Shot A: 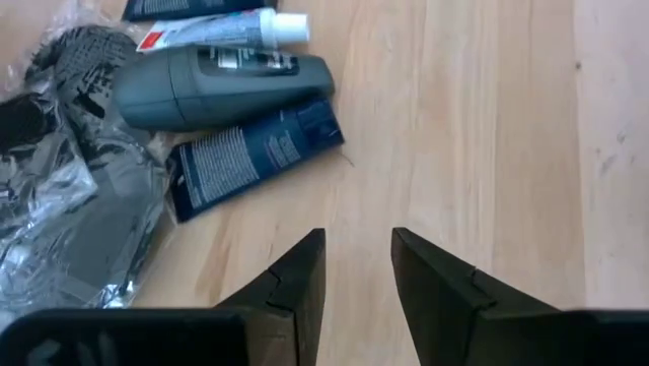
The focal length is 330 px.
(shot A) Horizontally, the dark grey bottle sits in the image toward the left.
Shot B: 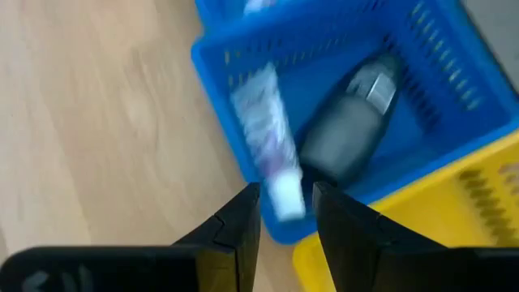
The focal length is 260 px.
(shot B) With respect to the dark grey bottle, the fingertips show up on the left side of the frame.
